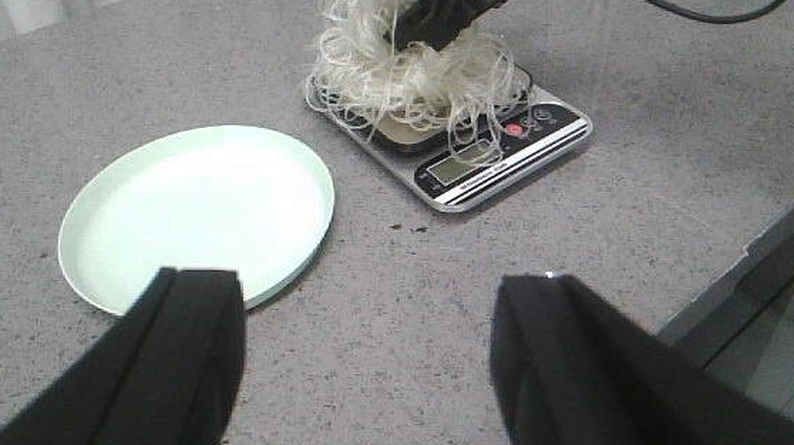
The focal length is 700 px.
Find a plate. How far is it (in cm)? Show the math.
Pixel: (194, 216)
Edge pixels: (61, 225), (333, 213)
Apparent span = √((333 - 61)² + (225 - 213)²) = 272 px
Real span ≈ 18.3 cm
Depth = focal length × real span / apparent span = 700 × 18.3 / 272 = 47.1 cm
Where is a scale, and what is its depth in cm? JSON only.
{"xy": [500, 151], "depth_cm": 49.3}
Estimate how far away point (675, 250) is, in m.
0.441
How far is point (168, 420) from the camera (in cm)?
7.9
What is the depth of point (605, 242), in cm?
45.0
